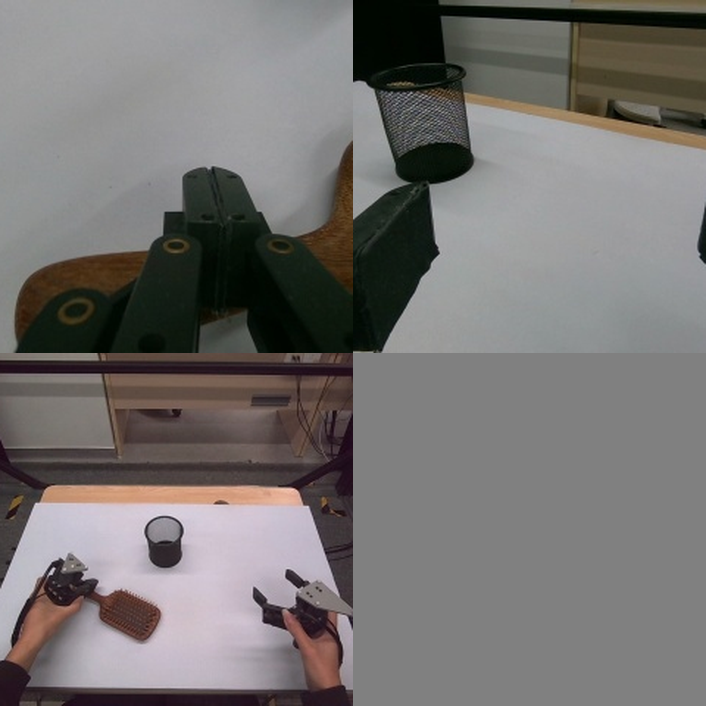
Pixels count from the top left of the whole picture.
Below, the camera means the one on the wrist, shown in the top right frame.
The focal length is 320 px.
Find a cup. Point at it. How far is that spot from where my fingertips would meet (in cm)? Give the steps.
Where the fingertips would meet: at (562, 201), depth: about 11.2 cm
Cup: at (424, 122), depth: about 28.6 cm
Forward = object depth - fingertip depth = 28.6 - 11.2 = 17.4 cm
Right of the fingertips: about -11.0 cm
Down from the fingertips: about -5.7 cm
Distance = sqrt(forward^2 + right^2 + down^2) = sqrt(17.4^2 + (-11.0)^2 + (-5.7)^2) = 21.4 cm
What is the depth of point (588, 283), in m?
0.209
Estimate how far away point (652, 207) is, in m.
0.280
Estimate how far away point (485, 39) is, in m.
1.614
